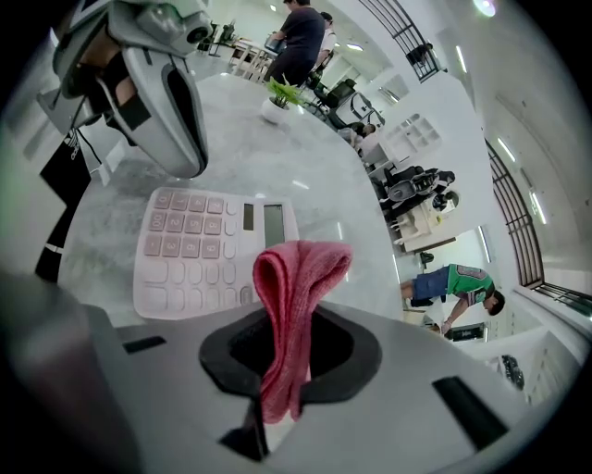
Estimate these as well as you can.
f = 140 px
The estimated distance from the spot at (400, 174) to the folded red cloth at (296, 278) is 351.2 centimetres.
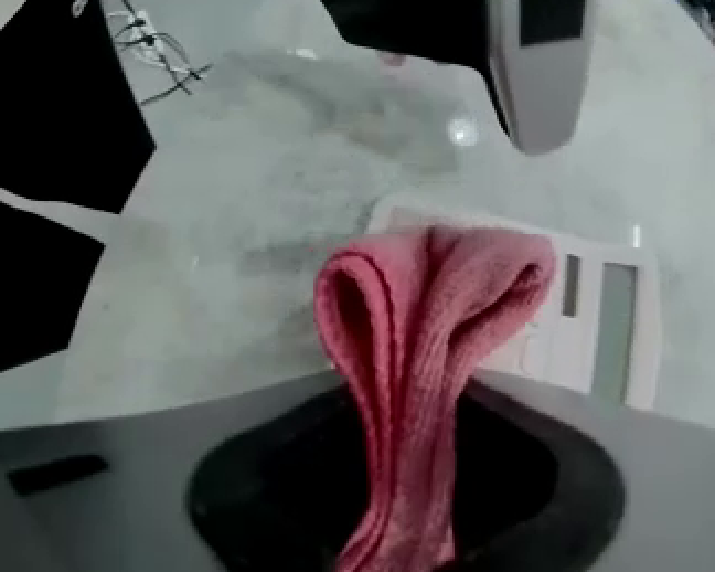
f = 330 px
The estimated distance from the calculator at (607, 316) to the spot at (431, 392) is 11.1 centimetres.
